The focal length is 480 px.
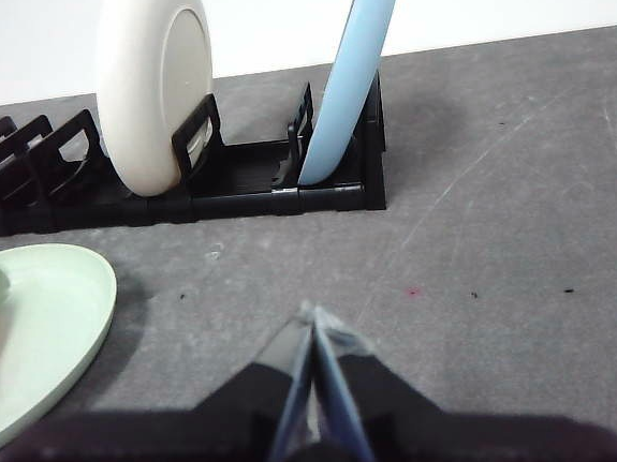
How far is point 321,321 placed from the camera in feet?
0.397

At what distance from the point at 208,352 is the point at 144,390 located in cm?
4.1

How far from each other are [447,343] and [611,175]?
0.707 feet

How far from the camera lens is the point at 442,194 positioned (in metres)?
0.394

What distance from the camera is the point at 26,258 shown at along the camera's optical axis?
1.274 ft

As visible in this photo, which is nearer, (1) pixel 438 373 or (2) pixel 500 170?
(1) pixel 438 373

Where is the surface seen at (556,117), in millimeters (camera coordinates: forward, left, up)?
(468, -241, 111)

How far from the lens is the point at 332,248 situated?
1.181 feet

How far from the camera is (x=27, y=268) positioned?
0.386 metres

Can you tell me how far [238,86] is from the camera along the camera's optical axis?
0.728m

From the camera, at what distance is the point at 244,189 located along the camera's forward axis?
1.480 feet

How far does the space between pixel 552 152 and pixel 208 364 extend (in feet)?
1.089

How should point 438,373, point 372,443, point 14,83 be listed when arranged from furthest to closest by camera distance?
point 14,83, point 438,373, point 372,443

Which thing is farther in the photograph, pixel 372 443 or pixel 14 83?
pixel 14 83

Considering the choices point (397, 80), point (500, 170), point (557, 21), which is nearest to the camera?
point (500, 170)

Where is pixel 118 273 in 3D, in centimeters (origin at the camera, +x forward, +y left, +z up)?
(38.2, 14.8, -3.4)

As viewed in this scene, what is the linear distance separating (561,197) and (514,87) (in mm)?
237

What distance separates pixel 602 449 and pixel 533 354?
0.724 feet

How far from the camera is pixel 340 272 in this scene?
33.5 centimetres

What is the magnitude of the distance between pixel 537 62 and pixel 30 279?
59.5 centimetres

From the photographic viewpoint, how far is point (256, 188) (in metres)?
0.449

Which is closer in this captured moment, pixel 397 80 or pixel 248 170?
pixel 248 170

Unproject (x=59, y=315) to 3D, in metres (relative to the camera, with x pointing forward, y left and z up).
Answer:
(0.344, 0.174, -0.059)
